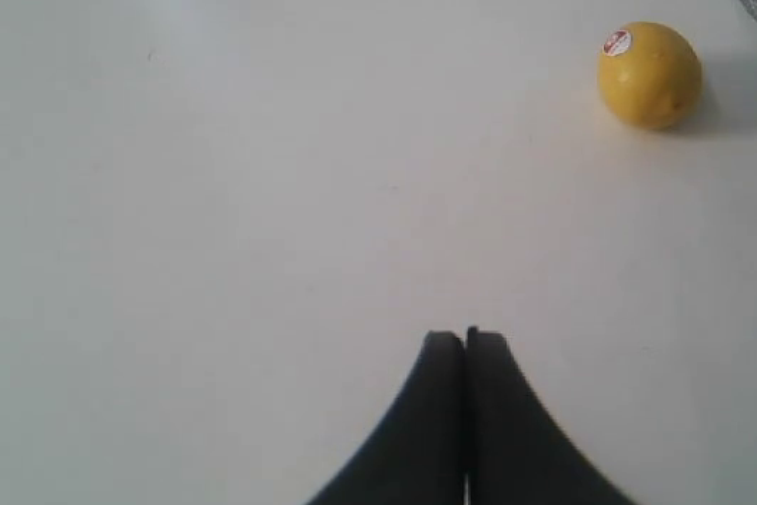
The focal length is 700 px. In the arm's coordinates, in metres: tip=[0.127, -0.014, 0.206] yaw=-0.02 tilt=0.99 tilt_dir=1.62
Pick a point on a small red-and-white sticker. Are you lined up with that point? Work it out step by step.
Small red-and-white sticker: pixel (617, 43)
Going straight down, the gripper lands: below the image
Offset right in the image ~ 0.073 m
Offset up in the image ~ 0.260 m
Image right, in the arm's axes = (cos(yaw), sin(yaw)) = (cos(-0.02), sin(-0.02)) = (1.000, -0.020)
Image up, in the arm's axes = (-sin(yaw), cos(yaw)) = (0.020, 1.000)
Move = offset right * image right + offset up * image up = 0.073 * (1.000, -0.020) + 0.260 * (0.020, 1.000) = (0.078, 0.259) m
Target = tip + move = (0.127, -0.014) + (0.078, 0.259) = (0.205, 0.245) m
Distance to move = sqrt(0.078**2 + 0.259**2) = 0.270 m
Lined up (within 0.02 m)? 0.270 >= 0.02, so no
